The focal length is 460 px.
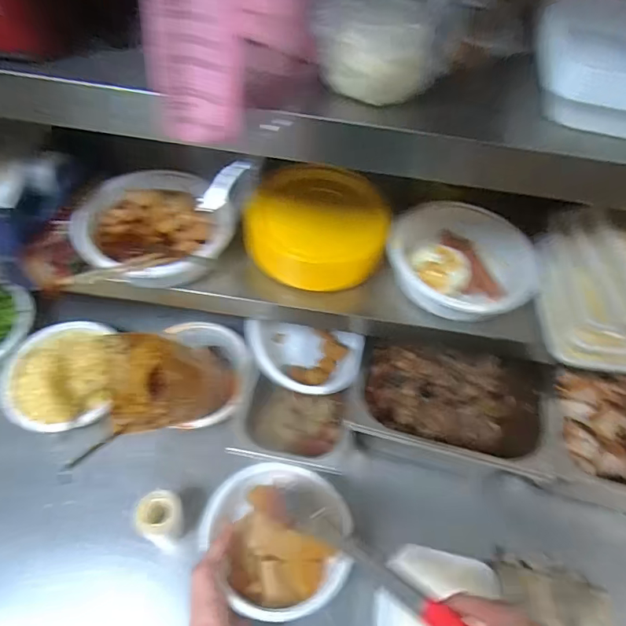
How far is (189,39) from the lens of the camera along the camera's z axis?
0.943 ft

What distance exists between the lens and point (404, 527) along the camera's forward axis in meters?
0.643

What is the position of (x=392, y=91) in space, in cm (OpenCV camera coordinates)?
(5.9, -16.5, 34.2)

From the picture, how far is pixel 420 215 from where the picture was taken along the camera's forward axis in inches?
25.27

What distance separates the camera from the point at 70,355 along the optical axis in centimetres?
70.4

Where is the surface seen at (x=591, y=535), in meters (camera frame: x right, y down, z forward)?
(0.417, 0.333, 0.686)

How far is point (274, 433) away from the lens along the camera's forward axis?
68.4cm

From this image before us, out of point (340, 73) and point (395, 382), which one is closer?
point (340, 73)

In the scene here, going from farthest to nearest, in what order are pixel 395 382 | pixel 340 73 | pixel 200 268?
pixel 395 382, pixel 200 268, pixel 340 73

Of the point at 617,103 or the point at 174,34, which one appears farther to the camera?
the point at 617,103

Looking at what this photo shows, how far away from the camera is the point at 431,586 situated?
50.4 centimetres

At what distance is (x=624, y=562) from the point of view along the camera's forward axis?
0.659 metres

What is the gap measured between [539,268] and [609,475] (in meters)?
0.334

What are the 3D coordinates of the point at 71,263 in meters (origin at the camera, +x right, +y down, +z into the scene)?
(-0.272, -0.056, 0.517)

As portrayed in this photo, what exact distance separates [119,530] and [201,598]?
0.940ft

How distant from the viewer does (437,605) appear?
15.75 inches

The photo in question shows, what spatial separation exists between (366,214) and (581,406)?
17.63 inches

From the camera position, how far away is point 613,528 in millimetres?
672

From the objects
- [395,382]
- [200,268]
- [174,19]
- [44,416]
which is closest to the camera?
[174,19]

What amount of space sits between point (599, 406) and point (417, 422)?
268mm

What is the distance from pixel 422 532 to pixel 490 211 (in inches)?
17.45

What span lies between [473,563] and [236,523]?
0.280 metres

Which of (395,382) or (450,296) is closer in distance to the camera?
(450,296)
